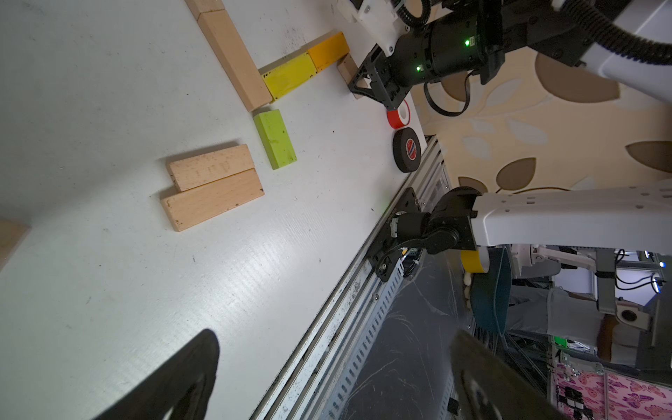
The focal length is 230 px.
[request] How far to go forward till I'm level with the yellow plank seen at 285,77?
A. 26.1 cm B. 13.0 cm C. 52.5 cm D. 105.6 cm
[reply] A
[request] Measure how far the yellow plank seen at 285,77 sits above or below the gripper's centerline in the wrist view.
A. down 9.3 cm B. up 9.3 cm
[reply] B
[request] For the yellow plank seen at 285,77, what's the left/right correction for the gripper?
A. right 6.0 cm B. left 6.0 cm
[reply] B
